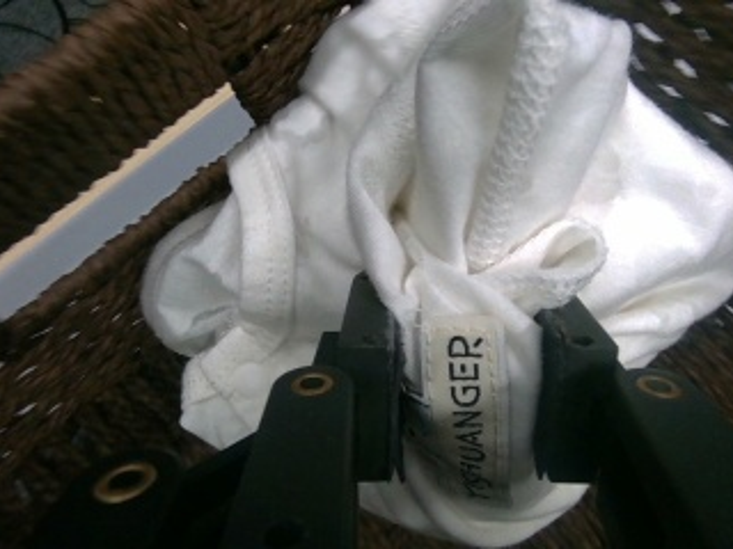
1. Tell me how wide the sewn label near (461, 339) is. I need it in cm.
1.4 cm
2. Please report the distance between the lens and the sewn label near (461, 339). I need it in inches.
3.3 in
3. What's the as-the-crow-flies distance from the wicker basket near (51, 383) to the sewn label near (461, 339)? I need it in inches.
5.4 in
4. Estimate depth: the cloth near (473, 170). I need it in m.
0.086 m
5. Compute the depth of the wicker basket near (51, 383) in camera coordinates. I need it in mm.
150 mm
